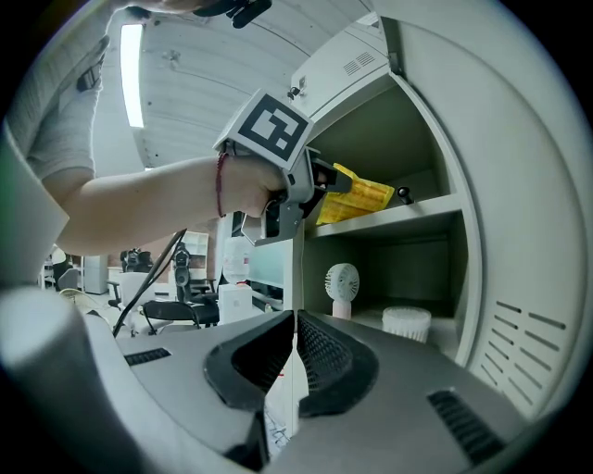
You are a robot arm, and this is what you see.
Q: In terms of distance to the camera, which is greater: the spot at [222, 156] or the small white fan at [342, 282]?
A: the small white fan at [342, 282]
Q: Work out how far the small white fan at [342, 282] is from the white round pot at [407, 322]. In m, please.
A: roughly 0.101 metres
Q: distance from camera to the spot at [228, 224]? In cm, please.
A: roughly 366.6 centimetres
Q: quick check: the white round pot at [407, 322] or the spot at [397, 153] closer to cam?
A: the white round pot at [407, 322]
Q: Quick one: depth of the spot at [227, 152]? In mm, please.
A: roughly 114 millimetres
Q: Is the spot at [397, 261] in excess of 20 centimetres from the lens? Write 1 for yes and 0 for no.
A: 1
